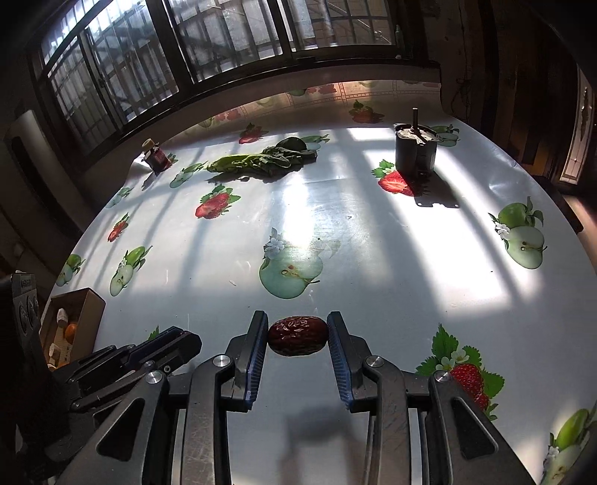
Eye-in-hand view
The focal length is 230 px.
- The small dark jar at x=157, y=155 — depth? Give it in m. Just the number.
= 0.506
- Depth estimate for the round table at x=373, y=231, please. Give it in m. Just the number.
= 0.222
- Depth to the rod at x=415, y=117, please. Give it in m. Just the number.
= 0.225
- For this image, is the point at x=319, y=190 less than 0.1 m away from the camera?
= No.
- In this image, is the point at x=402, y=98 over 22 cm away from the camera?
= Yes.
